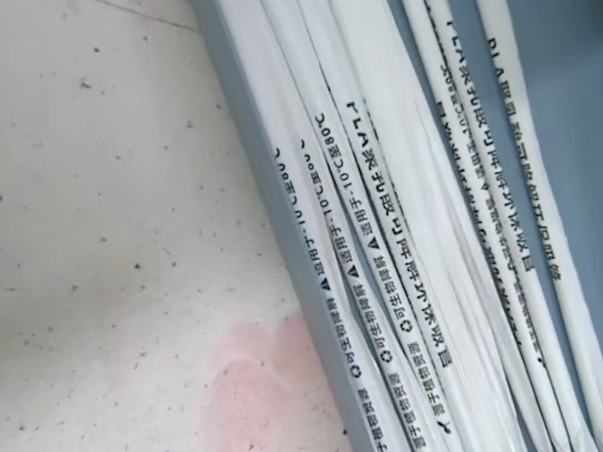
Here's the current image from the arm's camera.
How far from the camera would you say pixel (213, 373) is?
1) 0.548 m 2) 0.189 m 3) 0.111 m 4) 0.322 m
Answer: 2
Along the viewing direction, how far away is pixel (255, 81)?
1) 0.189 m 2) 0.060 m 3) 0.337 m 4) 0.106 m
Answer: 1
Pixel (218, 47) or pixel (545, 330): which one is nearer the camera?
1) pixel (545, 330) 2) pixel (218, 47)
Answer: 2
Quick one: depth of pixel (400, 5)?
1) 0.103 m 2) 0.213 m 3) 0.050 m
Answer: 2
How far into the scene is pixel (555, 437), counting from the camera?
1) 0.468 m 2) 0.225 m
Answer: 2
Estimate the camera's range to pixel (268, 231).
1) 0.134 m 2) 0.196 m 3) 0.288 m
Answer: 2
